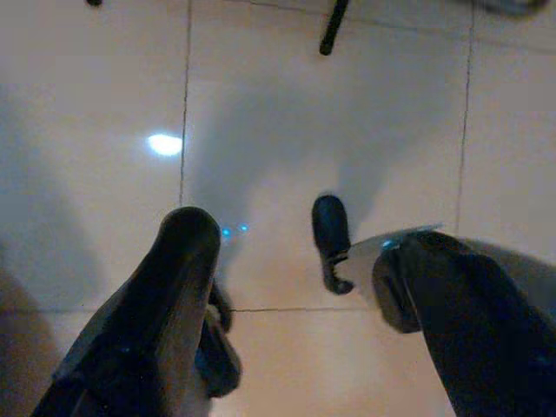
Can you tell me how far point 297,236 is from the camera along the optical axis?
0.654 meters

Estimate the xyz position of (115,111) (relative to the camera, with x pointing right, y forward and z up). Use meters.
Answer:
(-0.271, 0.583, 0.158)

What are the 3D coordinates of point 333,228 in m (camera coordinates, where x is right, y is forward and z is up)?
(0.095, 0.646, -0.037)

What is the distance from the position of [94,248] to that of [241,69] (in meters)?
0.392

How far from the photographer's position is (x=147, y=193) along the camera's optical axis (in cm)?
60.3

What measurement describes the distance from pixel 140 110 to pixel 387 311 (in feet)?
1.640

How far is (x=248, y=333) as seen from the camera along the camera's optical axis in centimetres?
65.3

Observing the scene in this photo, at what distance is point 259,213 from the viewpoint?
63.7 cm

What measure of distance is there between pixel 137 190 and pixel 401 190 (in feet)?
1.581

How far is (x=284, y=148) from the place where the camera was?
0.633 m

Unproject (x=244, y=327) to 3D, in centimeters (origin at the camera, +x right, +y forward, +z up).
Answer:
(-6.6, 65.1, -22.0)

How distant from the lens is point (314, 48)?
0.618 m

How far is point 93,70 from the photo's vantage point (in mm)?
572

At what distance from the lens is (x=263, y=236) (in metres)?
0.642

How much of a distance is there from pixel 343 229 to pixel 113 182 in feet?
1.340

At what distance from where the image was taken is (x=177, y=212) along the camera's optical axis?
10.8 centimetres

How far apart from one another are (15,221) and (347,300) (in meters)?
0.589

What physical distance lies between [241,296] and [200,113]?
1.084 ft
